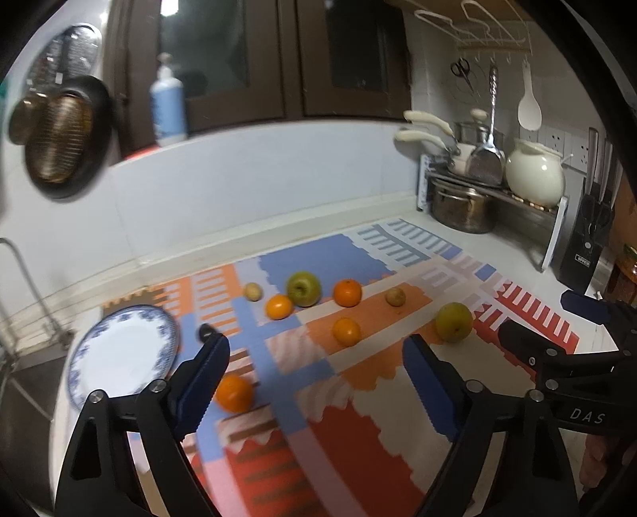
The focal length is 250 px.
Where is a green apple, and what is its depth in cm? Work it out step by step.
Location: (303, 286)
Edge pixels: (304, 271), (304, 307)
Size in the image = 307 - 271 = 36 px
Physical size ~ 4.8 cm
Depth = focal length * physical size / size in the image = 250 * 4.8 / 36 = 33.3 cm
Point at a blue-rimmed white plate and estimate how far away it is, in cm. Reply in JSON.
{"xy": [129, 350], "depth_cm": 26.3}
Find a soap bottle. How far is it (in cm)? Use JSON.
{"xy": [167, 90], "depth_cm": 27.3}
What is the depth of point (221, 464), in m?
0.16
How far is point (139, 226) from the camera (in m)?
0.36
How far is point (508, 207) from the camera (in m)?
0.54
